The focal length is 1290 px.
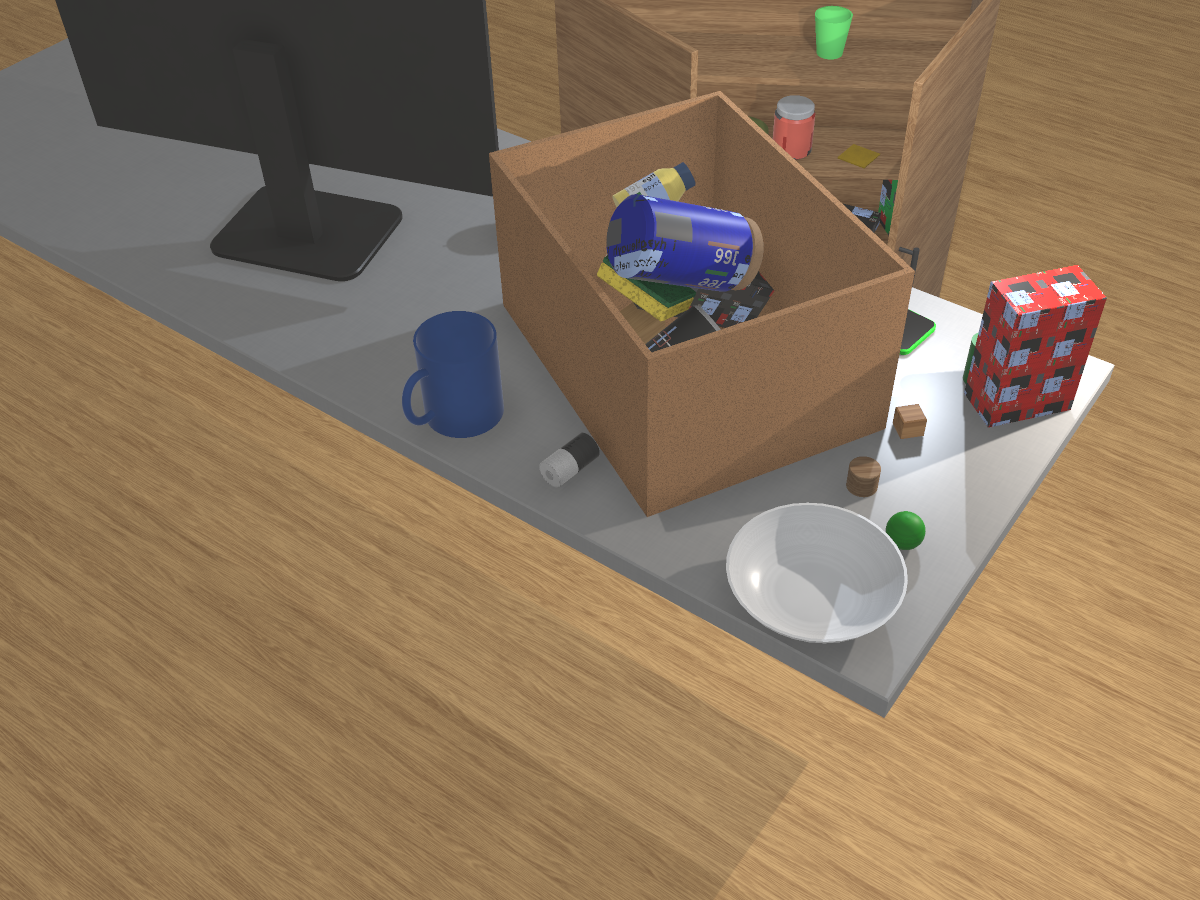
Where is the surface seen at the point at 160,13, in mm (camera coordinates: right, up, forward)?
(-532, 528, 1564)

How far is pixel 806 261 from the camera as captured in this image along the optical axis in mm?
1479

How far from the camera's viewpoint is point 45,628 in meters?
2.310

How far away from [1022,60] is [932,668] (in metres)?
2.173

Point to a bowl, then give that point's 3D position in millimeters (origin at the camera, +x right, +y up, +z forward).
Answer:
(816, 572), at (218, -123, 1302)

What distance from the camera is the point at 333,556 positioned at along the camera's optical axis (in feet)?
7.922

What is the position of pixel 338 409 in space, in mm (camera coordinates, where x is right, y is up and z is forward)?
(-305, 47, 1506)

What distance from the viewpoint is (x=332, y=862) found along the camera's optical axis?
197.8cm

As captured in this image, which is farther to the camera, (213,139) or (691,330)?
(213,139)

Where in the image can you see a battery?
(569, 460)

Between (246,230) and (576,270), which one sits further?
(246,230)

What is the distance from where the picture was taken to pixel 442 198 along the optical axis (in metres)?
1.795

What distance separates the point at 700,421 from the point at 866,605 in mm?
244

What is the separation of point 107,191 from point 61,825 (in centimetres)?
99.0

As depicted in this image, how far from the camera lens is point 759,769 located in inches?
81.73

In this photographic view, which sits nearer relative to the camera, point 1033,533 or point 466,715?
point 466,715

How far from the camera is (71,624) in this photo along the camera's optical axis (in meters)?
2.315

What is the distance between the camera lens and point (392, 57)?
1497 mm

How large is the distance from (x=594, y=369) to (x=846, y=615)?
0.364 metres
